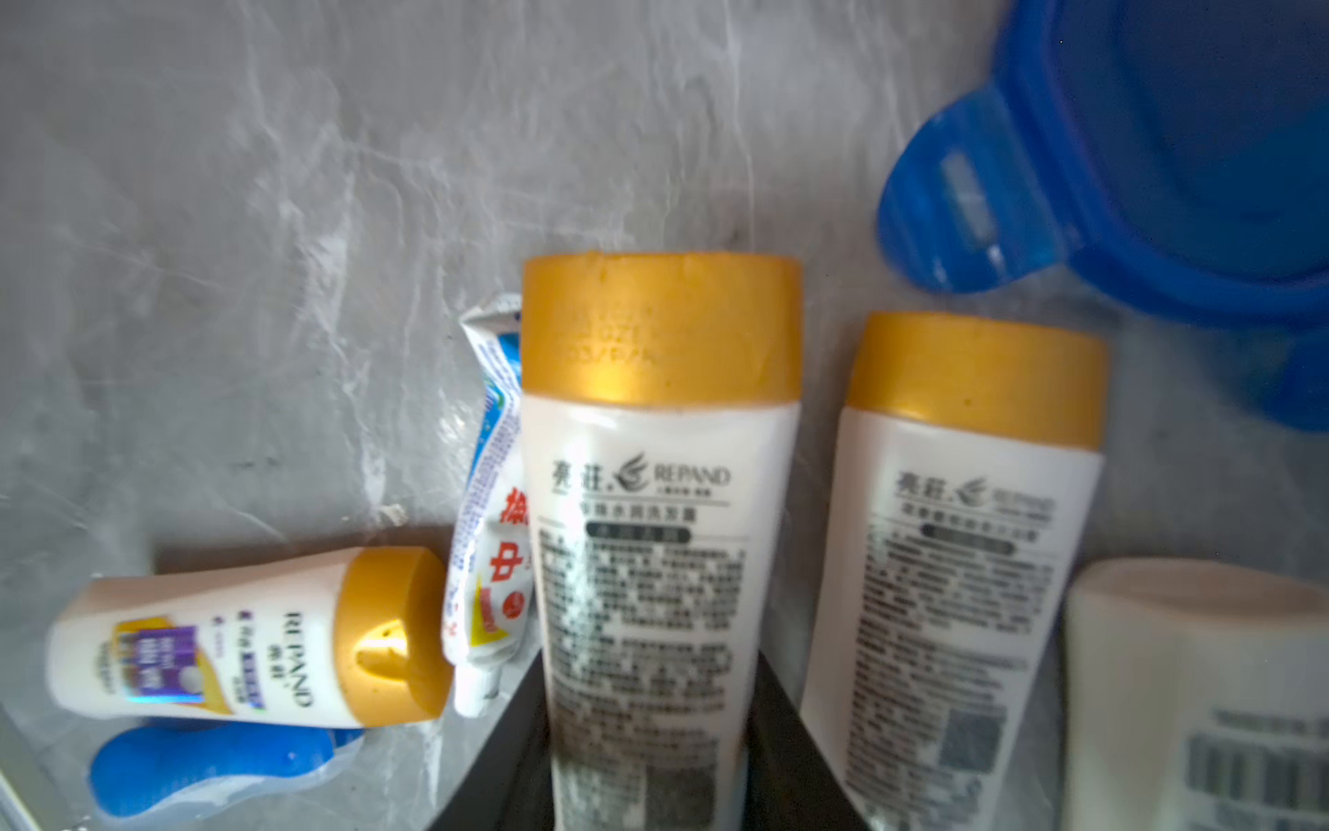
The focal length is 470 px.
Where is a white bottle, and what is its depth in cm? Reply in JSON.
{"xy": [663, 503], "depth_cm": 6.2}
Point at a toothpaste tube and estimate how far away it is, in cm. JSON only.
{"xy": [489, 539], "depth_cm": 10.9}
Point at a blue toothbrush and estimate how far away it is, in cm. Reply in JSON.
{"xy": [210, 769], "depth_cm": 14.2}
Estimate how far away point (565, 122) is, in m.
0.11
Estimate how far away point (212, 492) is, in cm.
14.9
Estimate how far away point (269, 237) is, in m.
0.13
